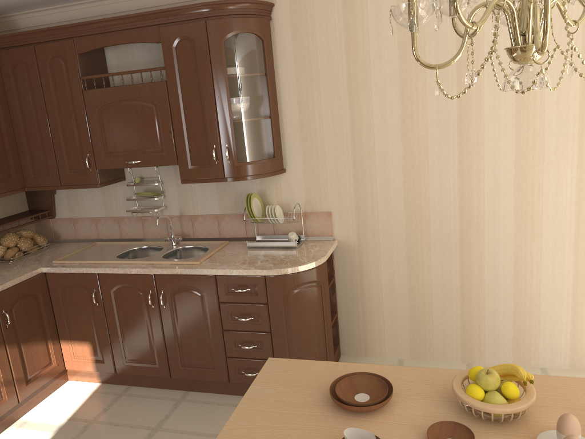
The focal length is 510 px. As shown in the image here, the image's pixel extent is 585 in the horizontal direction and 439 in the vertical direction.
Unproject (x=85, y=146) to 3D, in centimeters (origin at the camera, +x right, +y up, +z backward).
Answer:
(-135, 48, -331)

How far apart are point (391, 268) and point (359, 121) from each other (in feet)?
3.12

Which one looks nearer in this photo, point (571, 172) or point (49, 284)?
point (571, 172)

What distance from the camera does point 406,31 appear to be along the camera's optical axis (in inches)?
113

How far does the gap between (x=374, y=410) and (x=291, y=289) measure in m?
1.32

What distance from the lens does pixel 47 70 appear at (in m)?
3.25

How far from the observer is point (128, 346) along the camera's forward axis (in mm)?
3246

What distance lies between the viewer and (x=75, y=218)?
12.6 ft

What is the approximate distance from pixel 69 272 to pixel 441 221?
2351 millimetres

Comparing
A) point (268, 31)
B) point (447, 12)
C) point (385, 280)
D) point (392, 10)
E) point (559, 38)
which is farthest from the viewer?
point (385, 280)

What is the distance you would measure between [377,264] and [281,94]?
124 cm

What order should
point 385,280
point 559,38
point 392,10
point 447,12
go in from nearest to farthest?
point 392,10, point 447,12, point 559,38, point 385,280

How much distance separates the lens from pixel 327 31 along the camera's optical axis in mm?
3003

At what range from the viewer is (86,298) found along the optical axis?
10.7 feet

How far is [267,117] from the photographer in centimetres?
310

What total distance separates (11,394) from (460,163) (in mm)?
2992

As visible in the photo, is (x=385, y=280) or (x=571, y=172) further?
(x=385, y=280)

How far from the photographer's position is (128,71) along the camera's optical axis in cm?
310

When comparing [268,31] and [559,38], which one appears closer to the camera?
[559,38]

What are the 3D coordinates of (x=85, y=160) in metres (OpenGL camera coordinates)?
(-1.35, 0.39, -3.31)

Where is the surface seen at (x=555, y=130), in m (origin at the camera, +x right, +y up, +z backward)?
(1.44, 0.49, -2.79)

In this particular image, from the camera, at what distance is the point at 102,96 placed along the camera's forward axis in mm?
3187

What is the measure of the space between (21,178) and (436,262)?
9.33ft
